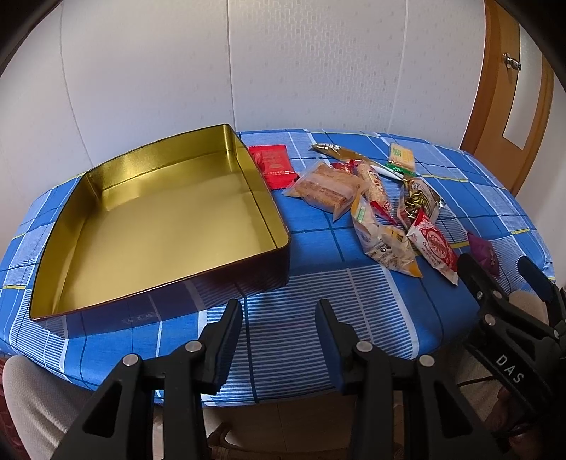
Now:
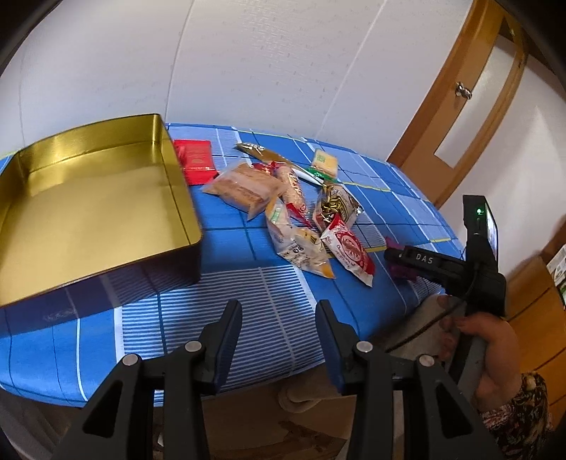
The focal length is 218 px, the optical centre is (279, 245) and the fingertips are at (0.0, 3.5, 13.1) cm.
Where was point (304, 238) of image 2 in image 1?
[391, 236]
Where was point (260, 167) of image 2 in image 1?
[340, 167]
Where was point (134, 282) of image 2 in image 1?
[220, 286]
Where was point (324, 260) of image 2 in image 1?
[411, 258]
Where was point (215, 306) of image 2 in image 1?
[303, 309]
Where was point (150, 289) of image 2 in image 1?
[237, 292]
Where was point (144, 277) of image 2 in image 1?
[230, 281]
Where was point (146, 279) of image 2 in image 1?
[233, 283]
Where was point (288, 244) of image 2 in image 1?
[375, 243]
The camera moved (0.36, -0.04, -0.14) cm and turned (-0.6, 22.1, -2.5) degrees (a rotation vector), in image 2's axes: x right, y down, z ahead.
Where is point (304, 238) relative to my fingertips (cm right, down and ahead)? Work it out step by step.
In image 1: (391, 236)
Lens distortion: small
Without the rotation = (391, 236) rotated by (0.6, -22.1, 2.5) degrees = (299, 237)
Parallax in x = 299 - 304 = -5 px, too small to triangulate
Depth by eye ≈ 20.5 cm
Right of the camera = (x - centre x) * depth / focal length = (304 - 279) * 20.5 / 218 = 2.4 cm
Down from the camera = (y - centre y) * depth / focal length = (238 - 245) * 20.5 / 218 = -0.7 cm
From the fingertips = (right, down, depth) - fingertips = (2.4, -0.7, 20.5) - (0.0, 3.5, 13.1) = (2.4, -4.2, 7.4) cm
Is that point where the fingertips would close? no
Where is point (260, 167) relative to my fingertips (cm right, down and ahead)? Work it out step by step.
In image 1: (340, 167)
Lens distortion: small
Without the rotation = (340, 167) rotated by (0.6, -22.1, 2.5) degrees = (258, 168)
Parallax in x = 258 - 260 = -2 px, too small to triangulate
Depth by eye ≈ 29.6 cm
Right of the camera ≈ -2.6 cm
Down from the camera ≈ -11.1 cm
From the fingertips = (right, down, depth) - fingertips = (-2.6, -11.1, 29.6) - (0.0, 3.5, 13.1) = (-2.6, -14.6, 16.5) cm
Is that point where the fingertips would close? no
